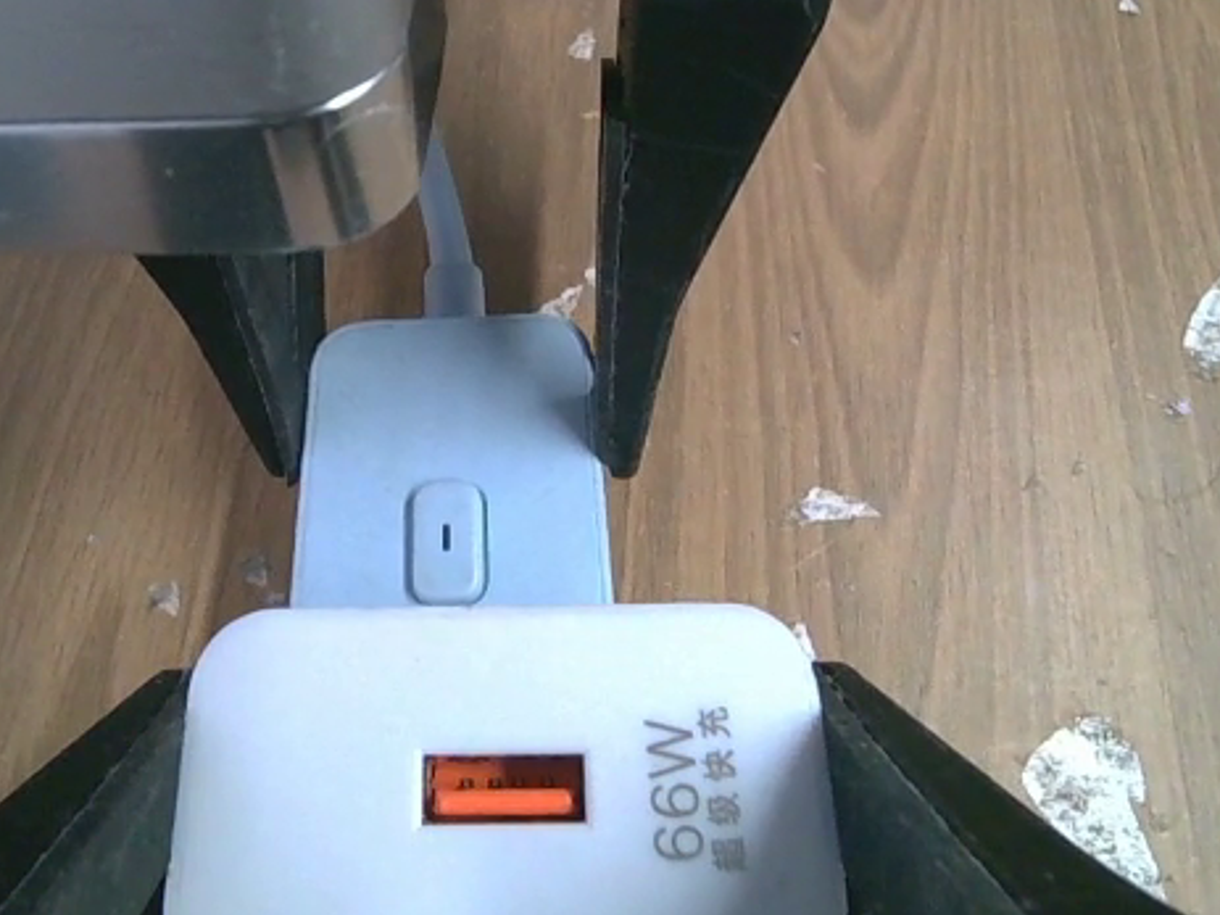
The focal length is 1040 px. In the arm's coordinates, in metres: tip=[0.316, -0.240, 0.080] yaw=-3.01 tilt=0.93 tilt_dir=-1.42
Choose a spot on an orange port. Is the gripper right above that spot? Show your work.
Orange port: at (467, 787)
Spot straight below the gripper: (510, 732)
Error right in the image ≈ -0.003 m
Error up in the image ≈ -0.006 m
Image right, in the arm's axes = (cos(yaw), sin(yaw)) = (cos(-3.01), sin(-3.01)) = (-0.991, -0.131)
Image up, in the arm's axes = (-sin(yaw), cos(yaw)) = (0.131, -0.991)
Move = error right · image right + error up · image up = -0.003 · (-0.991, -0.131) + (-0.006) · (0.131, -0.991) = (0.002, 0.006) m
Target = tip + move = (0.316, -0.240) + (0.002, 0.006) = (0.318, -0.234) m
Length of the move = √(0.002² + 0.006²) = 0.006 m
Lined up (within 0.02 m)? 0.006 < 0.02, so yes
